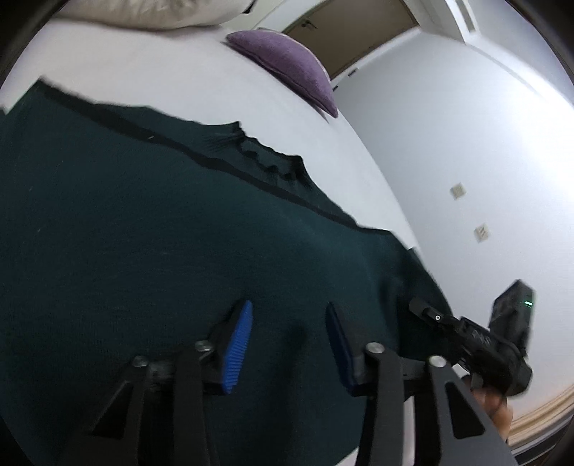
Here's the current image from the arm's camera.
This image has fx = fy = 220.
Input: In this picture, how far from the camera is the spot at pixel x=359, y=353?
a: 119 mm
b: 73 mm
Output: b
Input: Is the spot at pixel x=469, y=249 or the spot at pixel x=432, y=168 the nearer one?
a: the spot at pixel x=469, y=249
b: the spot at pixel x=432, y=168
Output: a
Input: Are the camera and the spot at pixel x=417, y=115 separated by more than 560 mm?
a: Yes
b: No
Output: a
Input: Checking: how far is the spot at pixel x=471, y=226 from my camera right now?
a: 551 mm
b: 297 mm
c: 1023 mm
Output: c
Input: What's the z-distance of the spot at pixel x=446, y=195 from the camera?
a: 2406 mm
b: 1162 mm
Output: b
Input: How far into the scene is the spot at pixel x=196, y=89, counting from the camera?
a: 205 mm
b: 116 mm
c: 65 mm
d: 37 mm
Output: a
